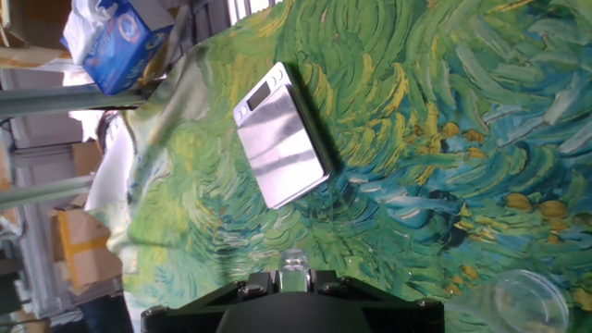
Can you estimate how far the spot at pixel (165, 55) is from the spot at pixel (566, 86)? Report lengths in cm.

46.6 centimetres

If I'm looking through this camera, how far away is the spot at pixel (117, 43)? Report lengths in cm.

48.8 centimetres

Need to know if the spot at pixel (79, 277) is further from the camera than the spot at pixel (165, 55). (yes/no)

Yes

